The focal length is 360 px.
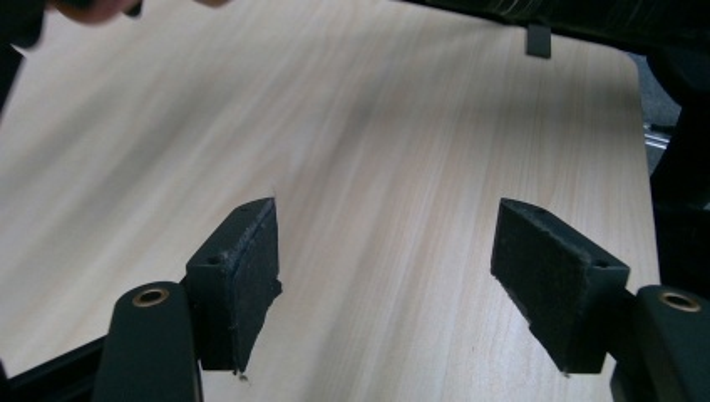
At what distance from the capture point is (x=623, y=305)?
69 mm

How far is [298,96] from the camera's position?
28.0 cm

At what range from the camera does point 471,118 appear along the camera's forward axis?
0.890ft

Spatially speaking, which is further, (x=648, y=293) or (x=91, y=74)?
(x=91, y=74)

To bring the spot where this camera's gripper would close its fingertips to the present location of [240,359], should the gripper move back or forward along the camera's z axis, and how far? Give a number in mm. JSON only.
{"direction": "back", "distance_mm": 41}

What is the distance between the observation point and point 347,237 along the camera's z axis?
21.5 centimetres

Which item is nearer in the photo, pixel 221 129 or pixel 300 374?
pixel 300 374

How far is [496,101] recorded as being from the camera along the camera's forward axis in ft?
0.92

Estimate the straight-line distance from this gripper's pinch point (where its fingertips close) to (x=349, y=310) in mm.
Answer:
94

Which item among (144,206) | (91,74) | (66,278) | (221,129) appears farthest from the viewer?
(91,74)

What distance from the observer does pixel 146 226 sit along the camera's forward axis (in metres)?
0.22

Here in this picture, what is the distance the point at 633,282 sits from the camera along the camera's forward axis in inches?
8.05

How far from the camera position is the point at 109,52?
30.4 centimetres

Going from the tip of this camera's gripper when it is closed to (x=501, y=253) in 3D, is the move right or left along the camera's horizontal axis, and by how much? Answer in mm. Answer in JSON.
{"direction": "right", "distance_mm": 30}

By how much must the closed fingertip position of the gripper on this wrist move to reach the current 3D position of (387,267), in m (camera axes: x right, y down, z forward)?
(0.009, 0.030, 0.092)

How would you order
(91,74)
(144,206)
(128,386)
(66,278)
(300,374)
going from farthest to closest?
(91,74) → (144,206) → (66,278) → (300,374) → (128,386)

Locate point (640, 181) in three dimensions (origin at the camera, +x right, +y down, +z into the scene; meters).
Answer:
(0.193, -0.013, 0.244)

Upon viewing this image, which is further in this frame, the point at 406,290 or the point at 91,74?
the point at 91,74

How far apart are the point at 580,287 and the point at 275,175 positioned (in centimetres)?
19.7

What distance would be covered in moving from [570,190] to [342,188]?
150mm

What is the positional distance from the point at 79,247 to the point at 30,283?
0.03m

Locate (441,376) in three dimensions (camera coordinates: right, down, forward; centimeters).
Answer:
(4.2, 8.5, 17.6)

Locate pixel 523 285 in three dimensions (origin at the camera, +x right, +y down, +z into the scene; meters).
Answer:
(0.041, 0.020, 0.088)

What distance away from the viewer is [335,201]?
0.23 metres

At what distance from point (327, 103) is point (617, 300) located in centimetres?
23.9

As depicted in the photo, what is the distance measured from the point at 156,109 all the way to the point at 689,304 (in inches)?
11.96

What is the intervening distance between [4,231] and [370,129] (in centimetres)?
23.3
